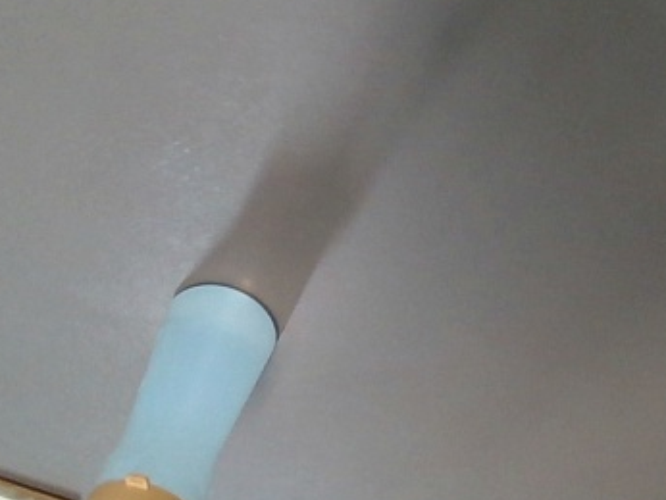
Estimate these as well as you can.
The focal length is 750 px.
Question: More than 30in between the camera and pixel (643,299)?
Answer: No

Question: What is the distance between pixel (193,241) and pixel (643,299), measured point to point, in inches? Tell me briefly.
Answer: A straight line from pixel (193,241) to pixel (643,299) would be 10.5in long.

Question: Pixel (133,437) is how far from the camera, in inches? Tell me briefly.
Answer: Seen from the camera, pixel (133,437) lies at a depth of 15.6in.

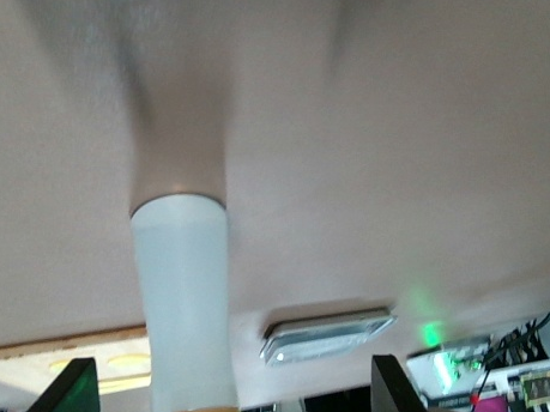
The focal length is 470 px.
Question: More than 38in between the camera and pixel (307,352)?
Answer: No

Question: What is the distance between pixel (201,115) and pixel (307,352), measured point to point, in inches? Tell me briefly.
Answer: A straight line from pixel (201,115) to pixel (307,352) would be 23.1in long.

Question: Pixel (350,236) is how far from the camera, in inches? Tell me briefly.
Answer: Seen from the camera, pixel (350,236) lies at a depth of 17.6in.

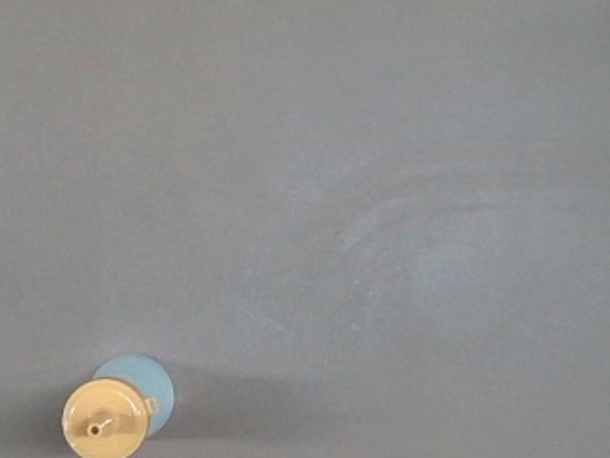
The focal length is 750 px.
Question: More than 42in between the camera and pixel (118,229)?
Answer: No

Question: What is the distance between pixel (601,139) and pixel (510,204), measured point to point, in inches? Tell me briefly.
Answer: A straight line from pixel (601,139) to pixel (510,204) would be 3.8in long.

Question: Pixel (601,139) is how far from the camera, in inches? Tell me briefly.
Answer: Seen from the camera, pixel (601,139) lies at a depth of 26.3in.

